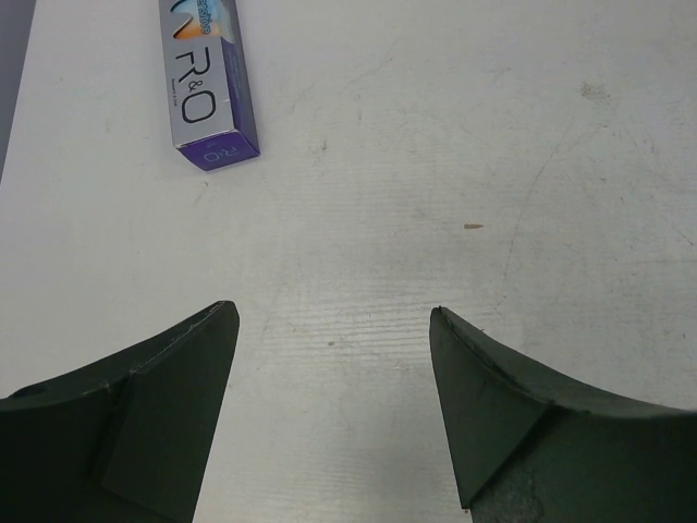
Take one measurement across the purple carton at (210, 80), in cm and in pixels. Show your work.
Physical size: about 6.0 cm
Edges: (167, 88), (246, 75)
Size in pixels = sqrt((246 - 167)^2 + (88 - 75)^2) = 80 px
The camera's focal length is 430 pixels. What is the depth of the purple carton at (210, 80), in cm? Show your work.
Depth = focal length * physical size / size in pixels = 430 * 6.0 / 80 = 32.2 cm
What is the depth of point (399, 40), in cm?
33.3
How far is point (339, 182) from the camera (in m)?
0.313
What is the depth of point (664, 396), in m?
0.246
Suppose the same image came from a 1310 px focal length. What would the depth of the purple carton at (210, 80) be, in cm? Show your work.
Depth = focal length * physical size / size in pixels = 1310 * 6.0 / 80 = 98.2 cm
